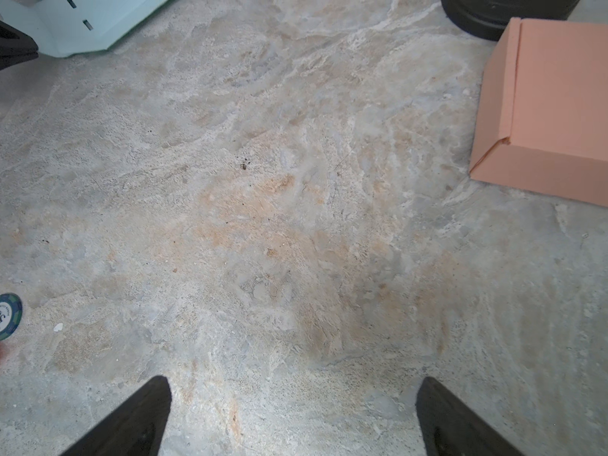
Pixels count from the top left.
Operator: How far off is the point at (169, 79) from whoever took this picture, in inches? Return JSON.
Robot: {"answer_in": 11.3}
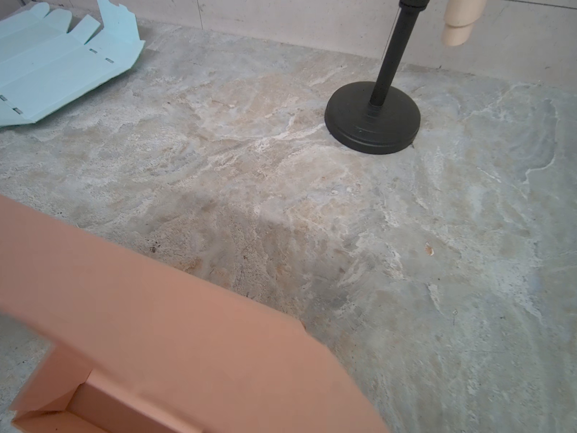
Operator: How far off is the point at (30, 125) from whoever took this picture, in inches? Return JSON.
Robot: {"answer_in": 11.8}
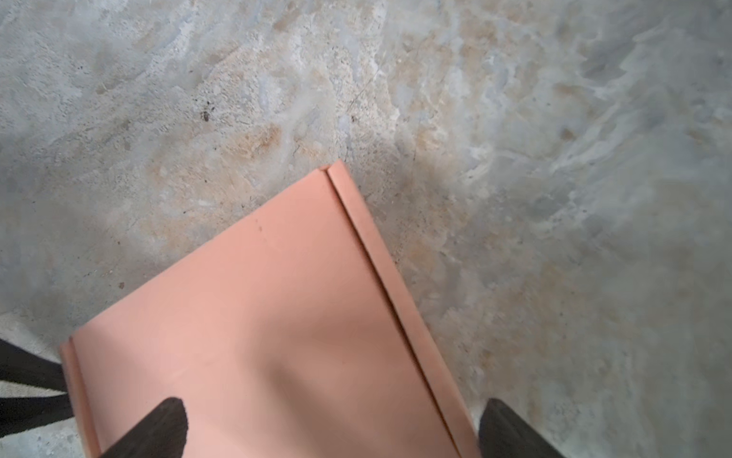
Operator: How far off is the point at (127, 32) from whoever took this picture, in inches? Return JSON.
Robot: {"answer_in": 7.7}
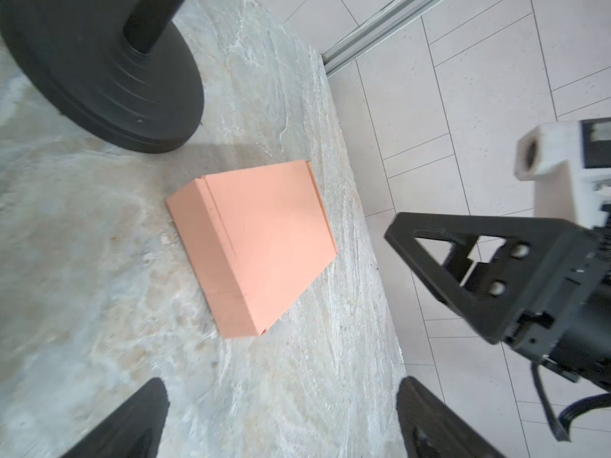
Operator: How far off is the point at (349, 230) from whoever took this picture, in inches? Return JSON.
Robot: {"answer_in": 17.7}
